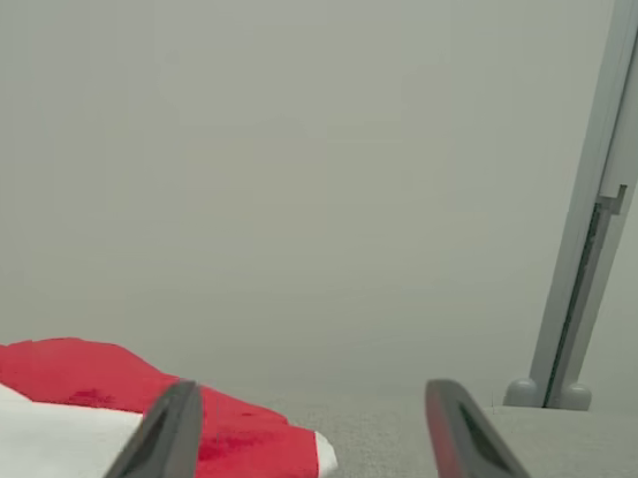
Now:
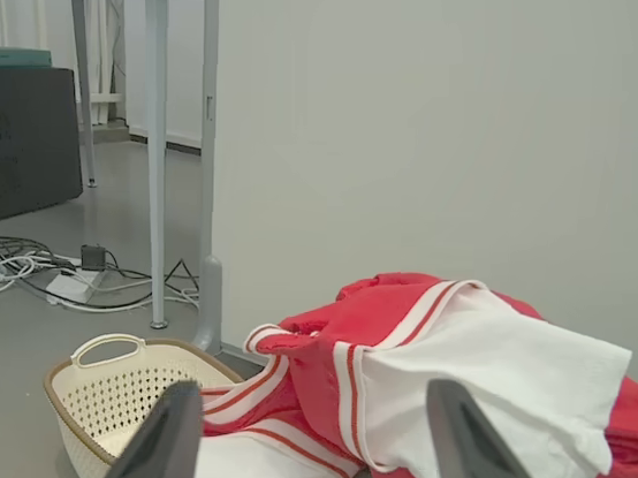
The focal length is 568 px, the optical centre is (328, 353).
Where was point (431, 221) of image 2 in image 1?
[100, 244]
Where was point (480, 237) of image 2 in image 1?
[158, 253]
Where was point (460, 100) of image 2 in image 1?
[93, 108]
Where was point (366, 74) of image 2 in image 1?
out of view
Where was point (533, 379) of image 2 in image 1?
out of view
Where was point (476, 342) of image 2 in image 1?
out of view
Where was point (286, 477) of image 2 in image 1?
out of view
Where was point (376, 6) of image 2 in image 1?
out of view
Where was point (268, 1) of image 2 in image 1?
out of view
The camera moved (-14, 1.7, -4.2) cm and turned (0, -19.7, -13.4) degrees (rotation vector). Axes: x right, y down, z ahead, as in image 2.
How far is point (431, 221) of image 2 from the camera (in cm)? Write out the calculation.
Match in image 1: (100, 244)
Lens distortion: small
Without the rotation = (100, 244) rotated by (0, 19.7, 13.4) degrees = (334, 226)
Disparity in x = 334 - 431 = -97 px
Pixels from centre = 334 - 328 = 6 px
Depth = (focal length * move right - pixels from centre * move ahead) / disparity = (568 * (-14) - 6 * (-4.2)) / (-97) = (-7952 - (-25.2)) / (-97) = -7926.8 / (-97) = 81.7 cm
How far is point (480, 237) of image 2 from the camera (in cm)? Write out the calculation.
Match in image 1: (158, 253)
Lens distortion: small
Without the rotation = (158, 253) rotated by (0, 19.7, 13.4) degrees = (383, 243)
Disparity in x = 383 - 480 = -97 px
Pixels from centre = 383 - 328 = 55 px
Depth = (focal length * move right - pixels from centre * move ahead) / disparity = (568 * (-14) - 55 * (-4.2)) / (-97) = (-7952 - (-231)) / (-97) = -7721 / (-97) = 79.6 cm
